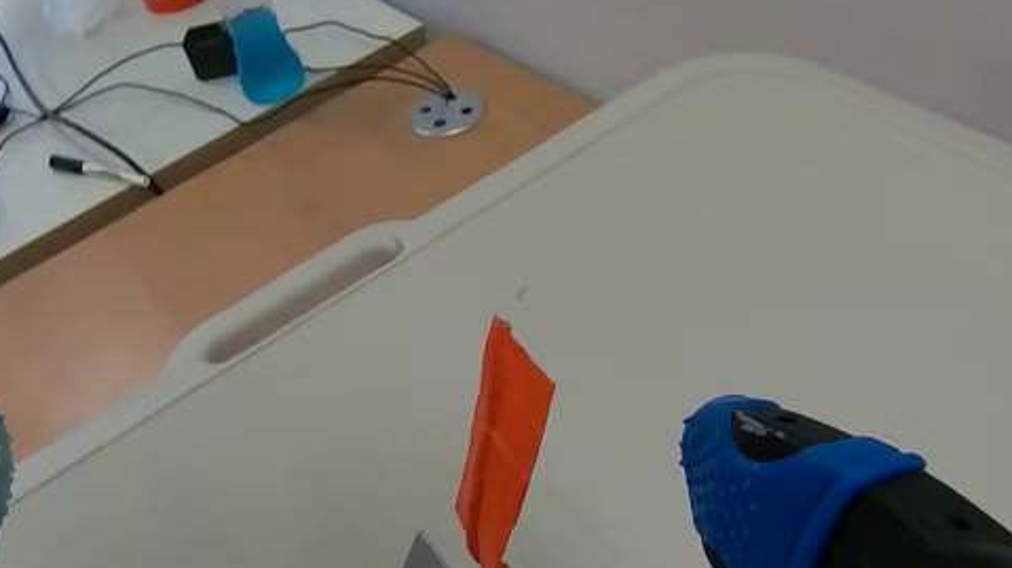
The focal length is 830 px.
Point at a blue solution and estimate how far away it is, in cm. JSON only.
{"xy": [269, 62], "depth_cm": 84.7}
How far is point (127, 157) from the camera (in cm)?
81.9
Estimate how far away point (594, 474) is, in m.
0.289
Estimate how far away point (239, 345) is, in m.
0.366
